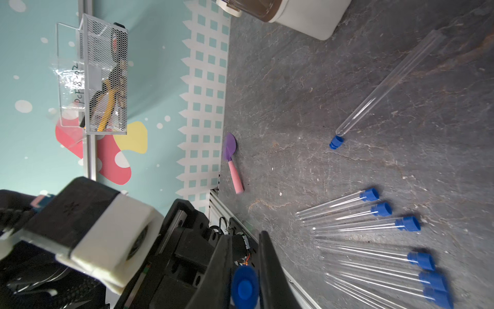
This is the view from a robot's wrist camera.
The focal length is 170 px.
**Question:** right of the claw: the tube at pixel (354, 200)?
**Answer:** Yes

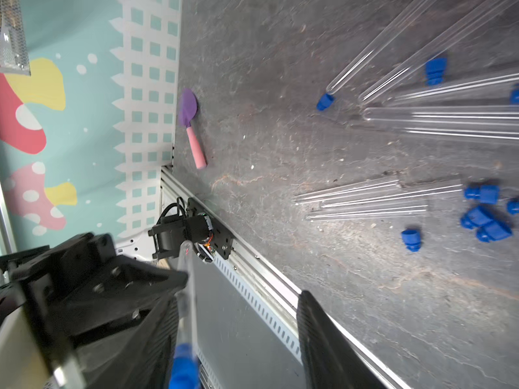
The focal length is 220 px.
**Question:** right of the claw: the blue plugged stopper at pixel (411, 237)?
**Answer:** Yes

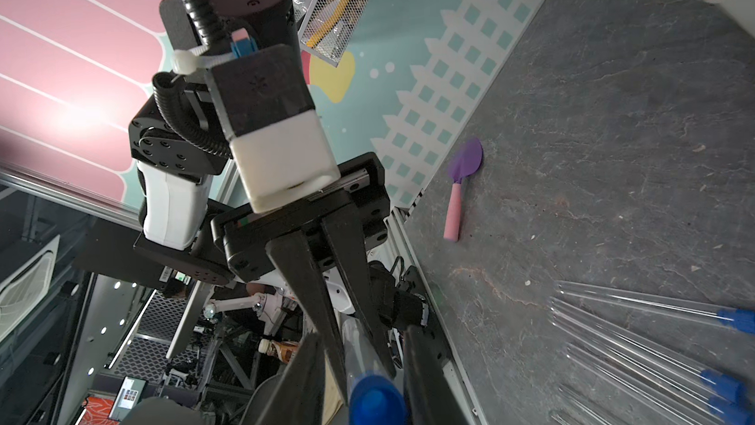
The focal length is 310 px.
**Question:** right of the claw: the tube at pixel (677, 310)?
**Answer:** Yes

